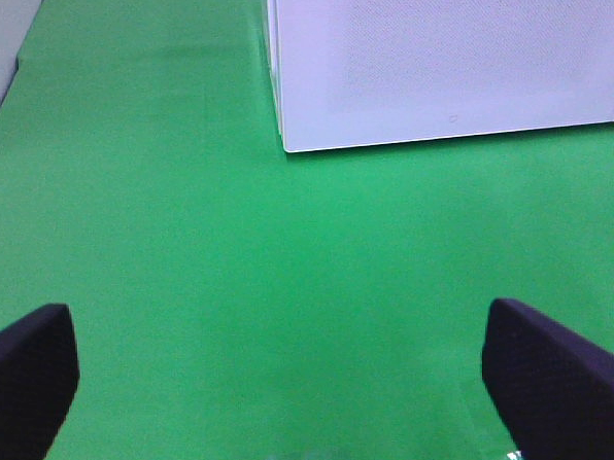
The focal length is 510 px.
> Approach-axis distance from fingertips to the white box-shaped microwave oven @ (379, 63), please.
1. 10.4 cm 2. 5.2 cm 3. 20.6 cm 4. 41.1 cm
4.
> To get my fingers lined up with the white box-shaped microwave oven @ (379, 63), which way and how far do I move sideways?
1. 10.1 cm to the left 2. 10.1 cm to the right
2.
